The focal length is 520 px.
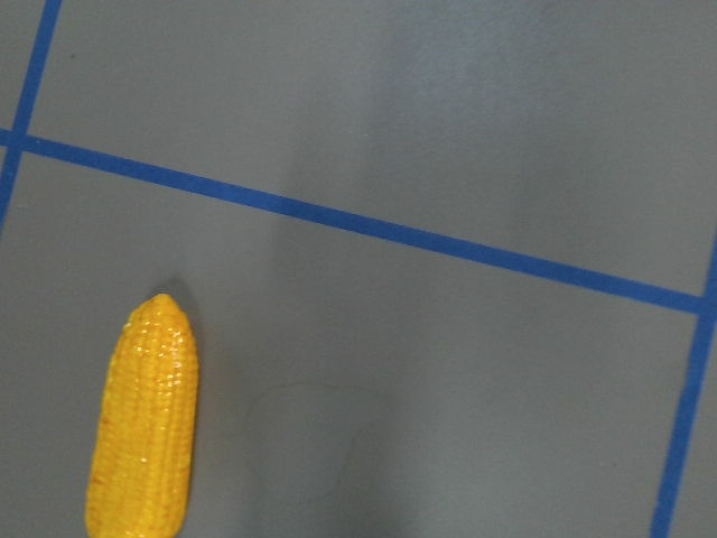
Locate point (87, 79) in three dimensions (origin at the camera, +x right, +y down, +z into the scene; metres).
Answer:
(-0.149, -0.104, 0.284)

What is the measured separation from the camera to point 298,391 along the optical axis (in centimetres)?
27.4

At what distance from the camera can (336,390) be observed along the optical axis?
0.273 m

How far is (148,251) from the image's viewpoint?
28.1 centimetres

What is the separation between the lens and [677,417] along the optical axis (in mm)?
260

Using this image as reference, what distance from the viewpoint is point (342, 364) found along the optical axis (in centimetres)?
27.2

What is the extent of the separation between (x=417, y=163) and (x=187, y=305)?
0.473 ft

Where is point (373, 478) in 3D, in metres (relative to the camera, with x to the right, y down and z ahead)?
(0.008, 0.111, 0.273)

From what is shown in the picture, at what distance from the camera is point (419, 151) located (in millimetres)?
268

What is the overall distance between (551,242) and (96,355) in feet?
0.823

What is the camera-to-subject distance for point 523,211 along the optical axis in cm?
26.5

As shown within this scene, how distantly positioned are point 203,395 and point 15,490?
0.124 meters

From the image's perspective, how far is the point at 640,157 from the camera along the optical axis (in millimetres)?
259

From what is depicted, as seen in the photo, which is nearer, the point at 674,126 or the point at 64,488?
the point at 674,126

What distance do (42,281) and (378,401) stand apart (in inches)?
7.75

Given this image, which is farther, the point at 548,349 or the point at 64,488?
the point at 64,488

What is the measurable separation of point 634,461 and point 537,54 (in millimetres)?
213

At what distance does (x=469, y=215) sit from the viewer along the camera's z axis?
0.267m

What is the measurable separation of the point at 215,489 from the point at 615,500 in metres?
0.210

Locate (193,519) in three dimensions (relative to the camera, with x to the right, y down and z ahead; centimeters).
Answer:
(-9.0, 13.8, 28.1)

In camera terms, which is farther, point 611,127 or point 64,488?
point 64,488
